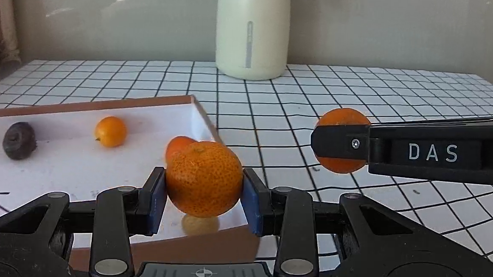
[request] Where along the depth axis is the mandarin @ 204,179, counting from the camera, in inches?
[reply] 5.1 inches
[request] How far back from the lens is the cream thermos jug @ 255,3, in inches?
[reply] 19.6 inches
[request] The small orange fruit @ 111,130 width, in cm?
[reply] 3.6 centimetres
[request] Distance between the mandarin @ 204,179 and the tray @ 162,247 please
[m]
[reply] 0.071 metres
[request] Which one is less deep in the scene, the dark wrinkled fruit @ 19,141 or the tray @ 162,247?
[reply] the tray
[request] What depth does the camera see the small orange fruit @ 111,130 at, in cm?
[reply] 32.9 centimetres
